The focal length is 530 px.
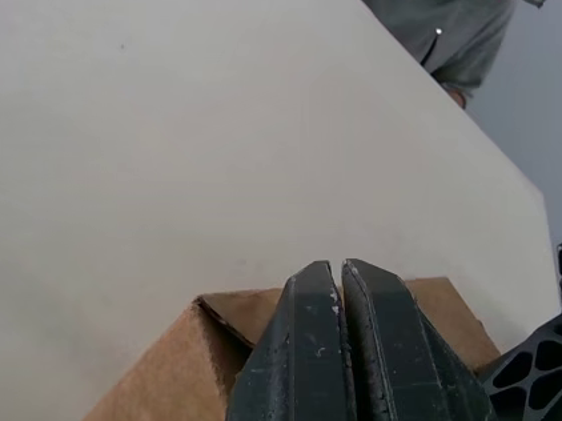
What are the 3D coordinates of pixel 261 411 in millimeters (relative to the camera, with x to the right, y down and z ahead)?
(-2, 24, 61)

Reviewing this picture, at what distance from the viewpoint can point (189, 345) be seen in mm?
93

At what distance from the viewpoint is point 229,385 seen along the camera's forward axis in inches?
3.41

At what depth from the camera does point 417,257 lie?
0.295m

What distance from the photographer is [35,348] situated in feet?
0.423

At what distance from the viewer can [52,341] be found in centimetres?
13.3

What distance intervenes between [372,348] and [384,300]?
0.033 feet

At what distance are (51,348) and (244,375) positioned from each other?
85 millimetres

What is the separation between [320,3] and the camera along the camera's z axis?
497mm

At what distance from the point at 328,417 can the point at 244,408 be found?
0.011 m

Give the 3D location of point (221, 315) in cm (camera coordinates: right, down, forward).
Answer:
(-1.0, 1.9, 9.2)

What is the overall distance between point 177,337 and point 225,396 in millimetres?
16

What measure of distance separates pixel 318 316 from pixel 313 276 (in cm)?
1.6

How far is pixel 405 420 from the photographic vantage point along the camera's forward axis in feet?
0.182

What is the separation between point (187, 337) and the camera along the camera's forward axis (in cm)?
9.4

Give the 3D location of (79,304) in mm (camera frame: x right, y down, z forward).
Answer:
(-56, 26, 146)

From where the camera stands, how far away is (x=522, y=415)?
10.4 cm

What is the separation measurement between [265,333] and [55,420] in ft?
0.245
